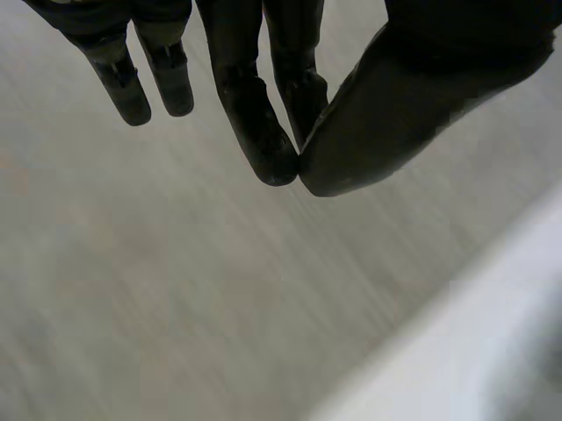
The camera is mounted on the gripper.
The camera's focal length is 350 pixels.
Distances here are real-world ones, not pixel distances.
How far does pixel column 30, row 402 sit from pixel column 76, row 227? Answer in a sentence.

Going straight from pixel column 76, row 227 to pixel column 30, row 402 covers 10.2 inches.

How much distance separates the camera from pixel column 531, row 102? Answer in a sentence.

The camera sees pixel column 531, row 102 at a depth of 28.5 inches.

Checking: how far is pixel column 137, row 348 from my camera right now? Answer in a sentence.

From the lens, pixel column 137, row 348 is about 20.9 inches away.

Work out how far pixel column 531, row 102 is from pixel column 84, row 168. Answer in a sentence.

The distance from pixel column 531, row 102 to pixel column 84, row 168 is 34.4 inches.

Is pixel column 30, row 402 out past 10 inches from the camera?

yes

I want to know how far pixel column 76, row 227 is from the camera. Answer in a sentence.

Looking through the camera, pixel column 76, row 227 is about 20.8 inches away.

What's the camera depth reading for pixel column 368, row 327? Answer in a sentence.

Looking through the camera, pixel column 368, row 327 is about 23.9 inches away.

